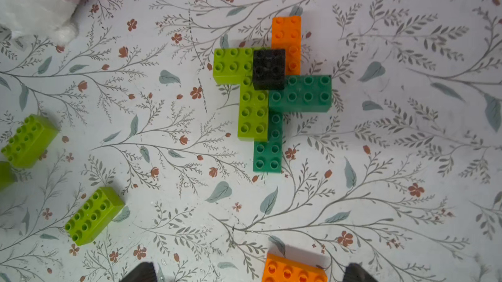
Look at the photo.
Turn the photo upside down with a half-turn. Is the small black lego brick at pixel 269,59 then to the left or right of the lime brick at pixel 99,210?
Left
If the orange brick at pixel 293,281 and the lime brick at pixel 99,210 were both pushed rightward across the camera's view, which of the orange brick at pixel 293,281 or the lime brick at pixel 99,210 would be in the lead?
The orange brick
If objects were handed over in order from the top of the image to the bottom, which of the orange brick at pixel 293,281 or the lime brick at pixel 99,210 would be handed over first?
The lime brick
